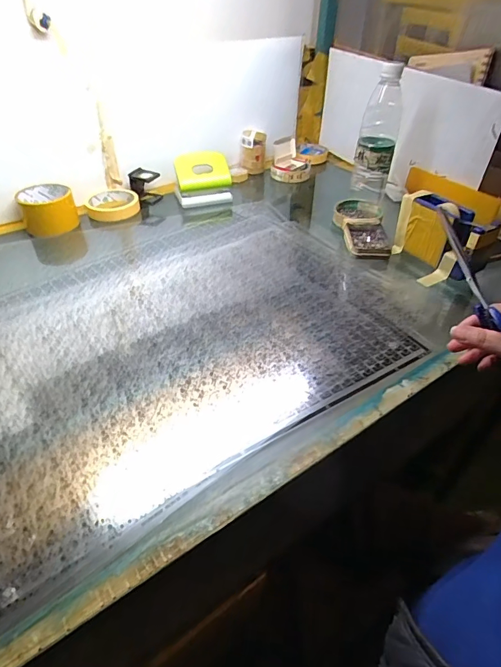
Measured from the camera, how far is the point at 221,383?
43.5 cm

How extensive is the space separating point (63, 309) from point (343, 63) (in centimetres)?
72.1

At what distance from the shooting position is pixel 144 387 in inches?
16.84

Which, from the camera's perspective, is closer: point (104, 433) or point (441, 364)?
point (104, 433)

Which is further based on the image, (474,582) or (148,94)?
(148,94)

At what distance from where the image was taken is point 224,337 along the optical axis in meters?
0.489

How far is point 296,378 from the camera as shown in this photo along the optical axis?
442mm

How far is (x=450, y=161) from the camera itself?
0.743 meters

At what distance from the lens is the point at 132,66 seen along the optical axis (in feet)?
4.008

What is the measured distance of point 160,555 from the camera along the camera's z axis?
31.1 cm

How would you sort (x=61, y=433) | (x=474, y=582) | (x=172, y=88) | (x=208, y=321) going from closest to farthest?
(x=474, y=582) < (x=61, y=433) < (x=208, y=321) < (x=172, y=88)

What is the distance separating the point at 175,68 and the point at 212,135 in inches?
9.74

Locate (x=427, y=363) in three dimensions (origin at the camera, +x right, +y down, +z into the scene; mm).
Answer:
(200, 34, 469)

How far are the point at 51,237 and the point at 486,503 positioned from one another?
1.252 meters

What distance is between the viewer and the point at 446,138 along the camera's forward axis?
0.728m

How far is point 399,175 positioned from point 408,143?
8.5 cm

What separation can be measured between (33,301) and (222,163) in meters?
0.434

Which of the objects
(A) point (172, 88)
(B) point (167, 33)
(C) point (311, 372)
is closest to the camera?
(C) point (311, 372)

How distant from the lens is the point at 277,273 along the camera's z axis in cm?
59.1

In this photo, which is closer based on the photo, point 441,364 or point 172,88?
point 441,364

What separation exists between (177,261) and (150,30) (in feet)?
2.669

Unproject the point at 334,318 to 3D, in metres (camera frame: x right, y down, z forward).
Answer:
(0.106, -0.019, 0.520)

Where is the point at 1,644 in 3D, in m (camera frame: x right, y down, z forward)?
(-0.161, 0.202, 0.269)
